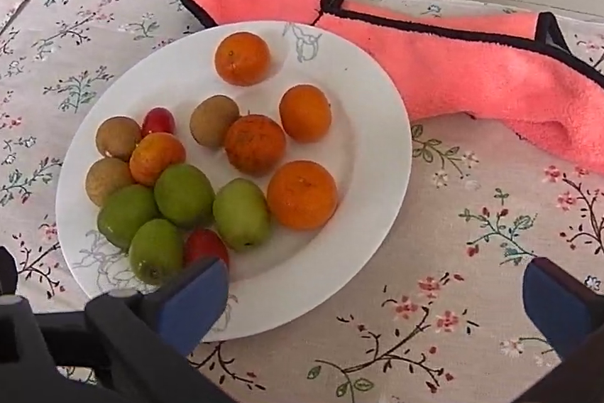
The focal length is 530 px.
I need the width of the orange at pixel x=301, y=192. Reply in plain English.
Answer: I'd estimate 33mm.
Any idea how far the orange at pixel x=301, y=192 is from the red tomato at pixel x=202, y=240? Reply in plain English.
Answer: Just about 53mm.
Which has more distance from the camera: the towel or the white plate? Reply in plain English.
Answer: The towel sits farther back.
